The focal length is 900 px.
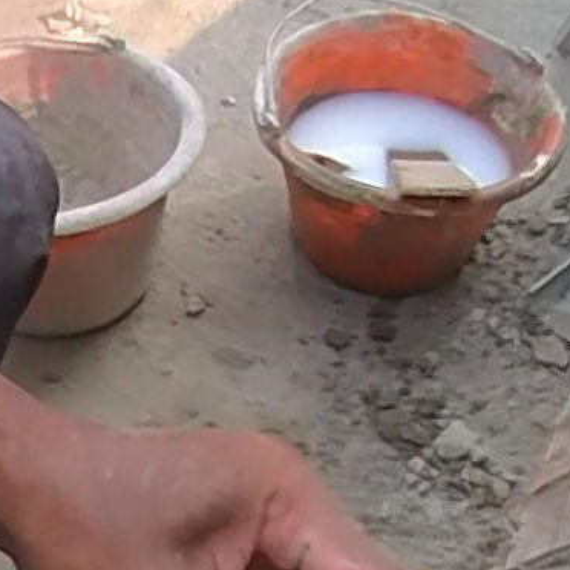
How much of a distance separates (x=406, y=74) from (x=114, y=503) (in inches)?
25.15

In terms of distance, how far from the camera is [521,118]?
0.778 m

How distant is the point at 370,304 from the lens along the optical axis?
80.0 centimetres

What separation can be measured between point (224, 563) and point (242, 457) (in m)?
0.030

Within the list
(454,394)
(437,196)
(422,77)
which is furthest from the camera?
(422,77)

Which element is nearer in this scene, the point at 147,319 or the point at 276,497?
the point at 276,497

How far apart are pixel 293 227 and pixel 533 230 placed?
0.230 metres

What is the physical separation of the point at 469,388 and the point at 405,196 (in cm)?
18.1

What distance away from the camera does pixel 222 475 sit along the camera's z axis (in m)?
0.270

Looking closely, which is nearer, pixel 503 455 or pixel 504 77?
pixel 503 455

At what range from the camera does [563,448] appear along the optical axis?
2.247 feet

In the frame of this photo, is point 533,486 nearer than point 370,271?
Yes

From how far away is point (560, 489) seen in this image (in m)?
0.657

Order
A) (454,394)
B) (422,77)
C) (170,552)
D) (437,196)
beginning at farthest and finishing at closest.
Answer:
1. (422,77)
2. (454,394)
3. (437,196)
4. (170,552)

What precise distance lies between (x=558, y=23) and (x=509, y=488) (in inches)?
27.37

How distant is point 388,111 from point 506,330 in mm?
229

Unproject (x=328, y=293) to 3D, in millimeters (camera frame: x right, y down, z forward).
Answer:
(38, 6, 807)

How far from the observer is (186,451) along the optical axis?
27.5 cm

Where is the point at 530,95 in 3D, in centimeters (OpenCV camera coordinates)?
(20.9, -16.1, 76.1)

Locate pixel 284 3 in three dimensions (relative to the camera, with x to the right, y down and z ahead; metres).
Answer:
(0.000, -0.366, 1.143)

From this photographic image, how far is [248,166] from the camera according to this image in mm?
894

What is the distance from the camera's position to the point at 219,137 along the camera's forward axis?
0.927 m

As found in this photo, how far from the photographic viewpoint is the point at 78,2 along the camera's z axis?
1111 mm
